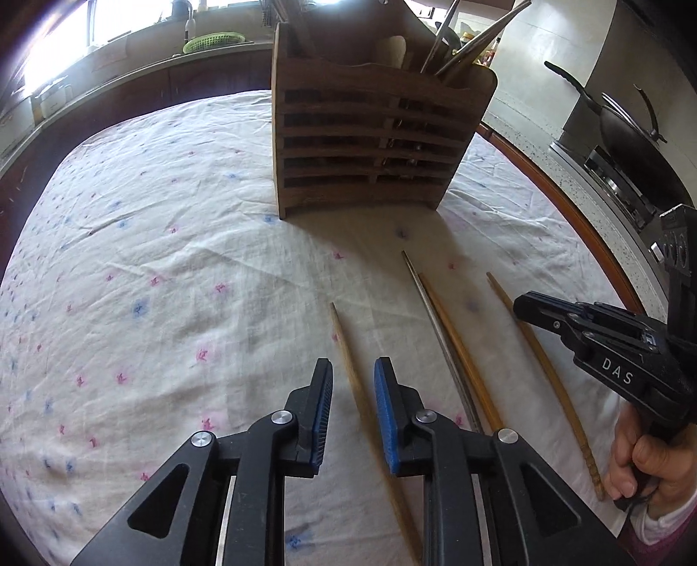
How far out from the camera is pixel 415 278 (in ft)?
0.584

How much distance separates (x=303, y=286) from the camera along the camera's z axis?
6.32 inches

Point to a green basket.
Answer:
[214, 44]

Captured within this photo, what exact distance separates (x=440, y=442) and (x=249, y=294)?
12.8 centimetres

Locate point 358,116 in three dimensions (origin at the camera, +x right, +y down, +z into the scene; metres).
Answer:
(0.003, -0.110, 0.135)

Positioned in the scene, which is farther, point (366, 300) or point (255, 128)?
point (255, 128)

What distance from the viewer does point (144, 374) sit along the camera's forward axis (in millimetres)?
111

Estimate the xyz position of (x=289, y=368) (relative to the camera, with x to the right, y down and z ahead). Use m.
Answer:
(-0.033, 0.036, 0.133)

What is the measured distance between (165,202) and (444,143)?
0.763 feet

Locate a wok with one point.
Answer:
(627,131)

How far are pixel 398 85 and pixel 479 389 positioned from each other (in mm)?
188

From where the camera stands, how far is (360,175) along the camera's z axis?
7.03 inches

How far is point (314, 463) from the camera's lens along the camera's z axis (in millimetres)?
67

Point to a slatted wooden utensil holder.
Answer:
[370,144]

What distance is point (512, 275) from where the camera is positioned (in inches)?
8.00

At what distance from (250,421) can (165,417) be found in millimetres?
48

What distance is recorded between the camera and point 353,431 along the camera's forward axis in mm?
122

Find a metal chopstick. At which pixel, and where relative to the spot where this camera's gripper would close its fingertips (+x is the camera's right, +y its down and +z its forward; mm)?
(429, 305), offset (49, -30, 37)

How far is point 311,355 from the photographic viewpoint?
139 millimetres

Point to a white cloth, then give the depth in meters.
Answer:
(153, 261), 0.149 meters

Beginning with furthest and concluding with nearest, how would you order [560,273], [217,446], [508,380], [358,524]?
[560,273] → [508,380] → [358,524] → [217,446]

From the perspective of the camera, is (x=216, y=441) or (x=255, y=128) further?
(x=255, y=128)
